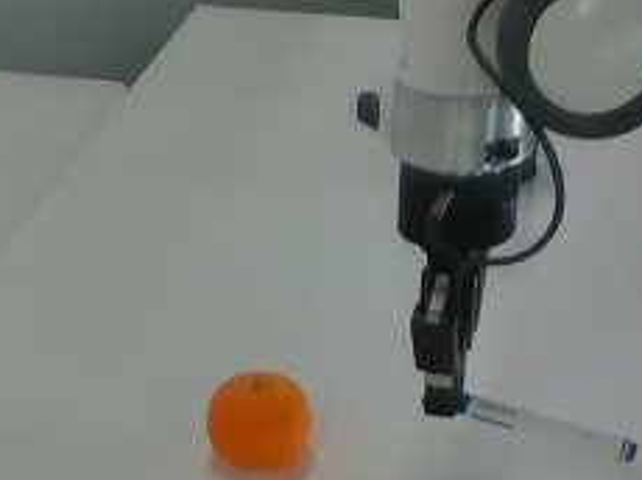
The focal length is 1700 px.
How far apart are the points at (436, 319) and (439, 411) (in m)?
0.10
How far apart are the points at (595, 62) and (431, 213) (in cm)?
19.0
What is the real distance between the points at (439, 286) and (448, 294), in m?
0.007
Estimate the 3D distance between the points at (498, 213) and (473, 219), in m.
0.02
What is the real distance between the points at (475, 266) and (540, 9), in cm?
24.5
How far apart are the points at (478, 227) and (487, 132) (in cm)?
6.3
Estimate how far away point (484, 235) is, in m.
1.05
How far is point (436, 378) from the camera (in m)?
1.12
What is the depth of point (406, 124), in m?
1.03
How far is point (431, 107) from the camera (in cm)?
101.4
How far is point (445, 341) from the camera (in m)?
1.07
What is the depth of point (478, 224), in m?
1.05
